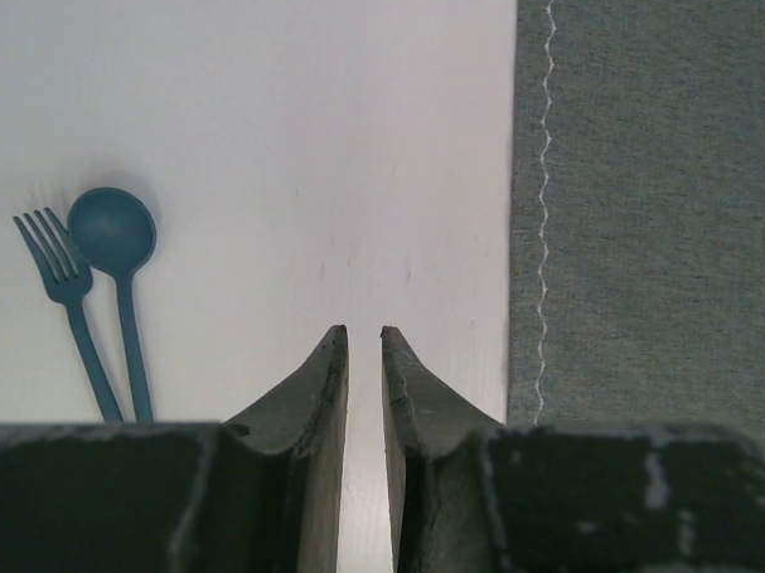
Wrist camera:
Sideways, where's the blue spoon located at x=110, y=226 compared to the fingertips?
Looks like 12.7 cm to the left.
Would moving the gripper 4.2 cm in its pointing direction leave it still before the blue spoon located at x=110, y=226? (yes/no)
Yes
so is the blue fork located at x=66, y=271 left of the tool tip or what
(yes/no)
Yes
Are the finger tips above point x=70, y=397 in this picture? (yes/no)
Yes.
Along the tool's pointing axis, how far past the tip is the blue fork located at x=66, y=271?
It's 8.2 cm.
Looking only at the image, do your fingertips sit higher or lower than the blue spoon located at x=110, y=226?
In the image, the fingertips appear lower than the blue spoon located at x=110, y=226.
